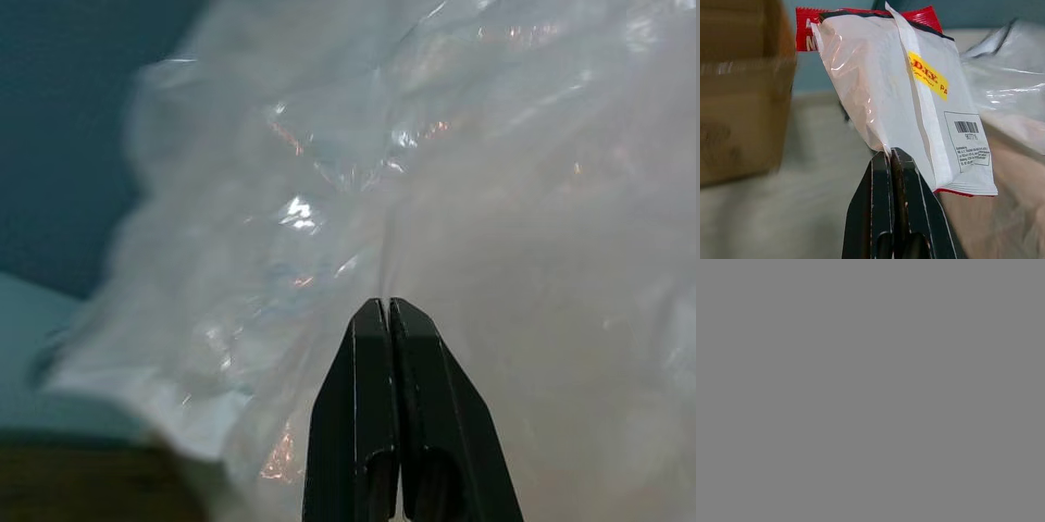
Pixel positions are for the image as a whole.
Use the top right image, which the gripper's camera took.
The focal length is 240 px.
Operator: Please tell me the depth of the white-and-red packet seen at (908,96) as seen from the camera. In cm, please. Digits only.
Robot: 13.5
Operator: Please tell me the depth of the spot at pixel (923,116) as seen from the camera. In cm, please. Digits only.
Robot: 13.7
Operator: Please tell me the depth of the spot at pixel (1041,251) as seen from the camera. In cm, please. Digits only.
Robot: 36.9
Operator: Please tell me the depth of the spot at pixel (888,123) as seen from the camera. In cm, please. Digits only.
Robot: 11.4
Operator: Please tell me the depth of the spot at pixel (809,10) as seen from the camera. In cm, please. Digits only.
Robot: 15.4
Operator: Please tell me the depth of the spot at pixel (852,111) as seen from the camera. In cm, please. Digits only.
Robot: 11.9
